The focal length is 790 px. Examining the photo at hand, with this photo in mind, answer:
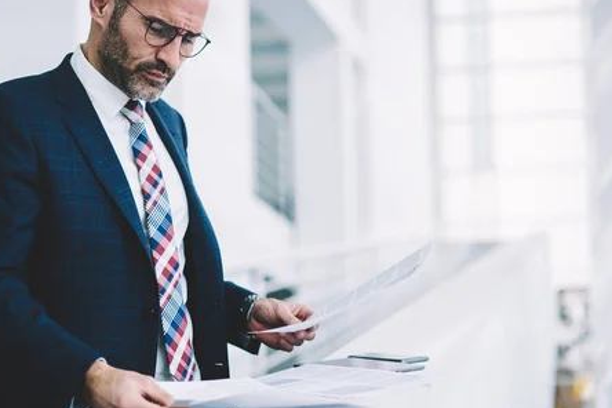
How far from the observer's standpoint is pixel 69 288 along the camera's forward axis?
1.00 metres

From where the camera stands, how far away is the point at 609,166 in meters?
2.61

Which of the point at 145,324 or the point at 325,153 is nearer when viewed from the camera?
the point at 145,324

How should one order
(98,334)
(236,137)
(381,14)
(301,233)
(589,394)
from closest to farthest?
(98,334)
(236,137)
(301,233)
(381,14)
(589,394)

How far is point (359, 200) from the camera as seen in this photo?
6936mm

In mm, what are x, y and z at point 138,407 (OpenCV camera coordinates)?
(-169, 206, 788)

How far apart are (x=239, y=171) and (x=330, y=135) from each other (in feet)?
8.73

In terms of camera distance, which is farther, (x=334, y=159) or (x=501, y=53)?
(x=501, y=53)

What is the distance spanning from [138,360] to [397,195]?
7468mm

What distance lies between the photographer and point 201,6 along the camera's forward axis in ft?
3.77

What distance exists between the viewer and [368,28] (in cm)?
723

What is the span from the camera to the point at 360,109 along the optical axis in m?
7.15

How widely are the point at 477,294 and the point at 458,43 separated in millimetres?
10812

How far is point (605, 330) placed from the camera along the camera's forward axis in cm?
254

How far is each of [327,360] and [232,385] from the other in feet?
0.87

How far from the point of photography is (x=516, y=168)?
11.7 metres

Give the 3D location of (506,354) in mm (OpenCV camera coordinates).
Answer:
(427, 322, 1703)

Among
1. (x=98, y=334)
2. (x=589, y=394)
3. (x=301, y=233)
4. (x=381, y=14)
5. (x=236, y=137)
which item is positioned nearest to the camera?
(x=98, y=334)

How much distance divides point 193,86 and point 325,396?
7.65 ft

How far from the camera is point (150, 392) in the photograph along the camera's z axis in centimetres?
80

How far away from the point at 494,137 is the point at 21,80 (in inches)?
445

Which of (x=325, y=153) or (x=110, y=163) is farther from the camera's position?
(x=325, y=153)

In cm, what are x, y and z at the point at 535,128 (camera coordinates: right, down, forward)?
(336, -110, 1172)
